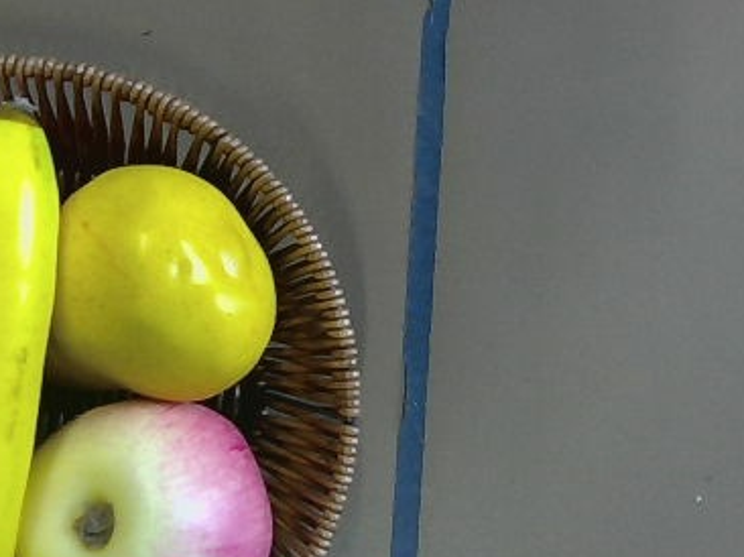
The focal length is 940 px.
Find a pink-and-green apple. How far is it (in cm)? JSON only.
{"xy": [145, 529], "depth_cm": 27.4}
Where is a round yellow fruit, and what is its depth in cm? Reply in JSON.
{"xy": [159, 275], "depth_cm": 27.7}
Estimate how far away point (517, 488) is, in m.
0.361
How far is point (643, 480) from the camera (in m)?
0.362
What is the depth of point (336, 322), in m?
0.317
